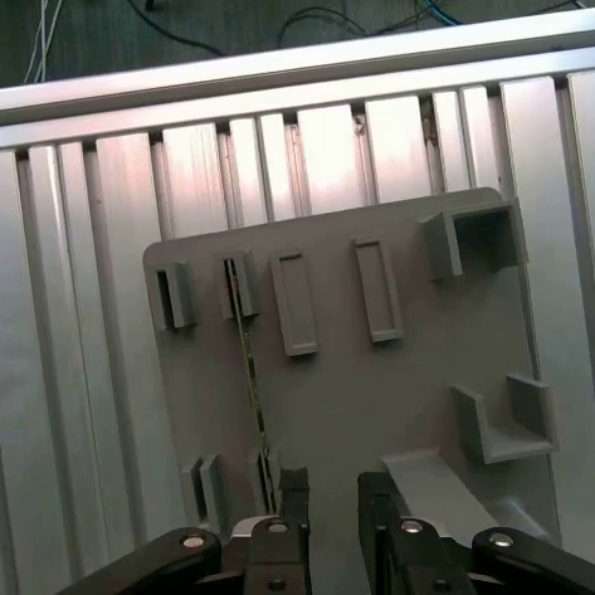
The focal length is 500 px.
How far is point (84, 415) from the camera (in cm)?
29.1
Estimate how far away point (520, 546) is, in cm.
10.3
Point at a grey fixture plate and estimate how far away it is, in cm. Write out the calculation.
Position in the image: (364, 394)
Endpoints: (173, 432), (530, 371)
Apparent span = sqrt((530 - 173)**2 + (432 - 371)**2) = 362 px
Actual span ~ 20.5 cm
Depth = focal length * actual span / apparent span = 500 * 20.5 / 362 = 28.3 cm
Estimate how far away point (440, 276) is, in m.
0.267
